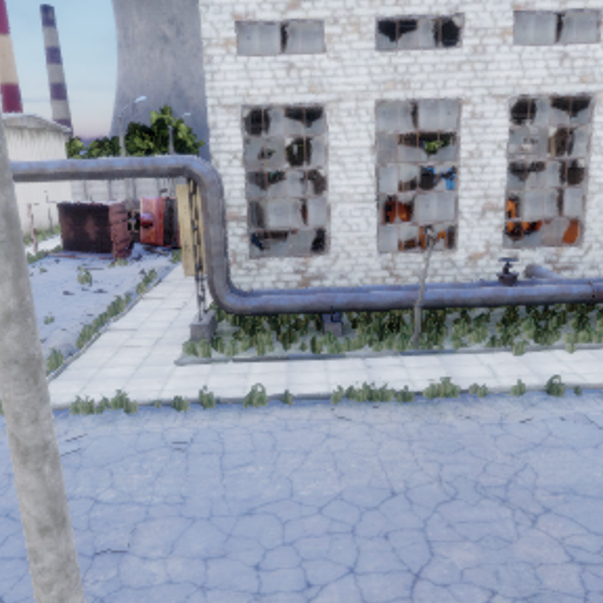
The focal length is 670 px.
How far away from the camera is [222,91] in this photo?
22.9 metres

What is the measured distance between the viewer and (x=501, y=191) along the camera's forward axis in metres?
23.6

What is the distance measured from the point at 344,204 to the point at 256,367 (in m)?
8.44

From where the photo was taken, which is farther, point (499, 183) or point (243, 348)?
point (499, 183)

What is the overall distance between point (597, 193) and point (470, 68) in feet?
20.4

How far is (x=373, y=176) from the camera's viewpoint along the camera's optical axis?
2349 cm

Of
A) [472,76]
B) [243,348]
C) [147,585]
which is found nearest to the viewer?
[147,585]

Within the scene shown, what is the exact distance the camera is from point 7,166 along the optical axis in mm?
5712

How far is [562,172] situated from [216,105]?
2633cm

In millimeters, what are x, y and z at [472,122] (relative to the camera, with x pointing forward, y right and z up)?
(23129, 5766, 5941)

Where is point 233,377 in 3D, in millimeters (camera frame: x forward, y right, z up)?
(16634, -1692, -1957)

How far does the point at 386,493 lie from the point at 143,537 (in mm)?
3847

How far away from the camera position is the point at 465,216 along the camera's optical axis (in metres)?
23.8

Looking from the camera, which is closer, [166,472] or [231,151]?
[166,472]

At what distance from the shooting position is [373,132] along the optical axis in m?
23.2

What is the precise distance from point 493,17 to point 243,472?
17.8m

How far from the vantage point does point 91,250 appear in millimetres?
40416

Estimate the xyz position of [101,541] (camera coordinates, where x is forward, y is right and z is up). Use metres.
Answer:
(9.48, -2.90, -3.50)

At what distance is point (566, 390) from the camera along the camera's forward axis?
48.9 ft

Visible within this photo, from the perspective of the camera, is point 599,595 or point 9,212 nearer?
point 9,212

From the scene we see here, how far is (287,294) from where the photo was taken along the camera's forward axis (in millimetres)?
20866

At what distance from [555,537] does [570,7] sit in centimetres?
1906

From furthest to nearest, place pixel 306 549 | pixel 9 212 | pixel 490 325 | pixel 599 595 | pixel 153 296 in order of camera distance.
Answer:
pixel 153 296 → pixel 490 325 → pixel 306 549 → pixel 599 595 → pixel 9 212
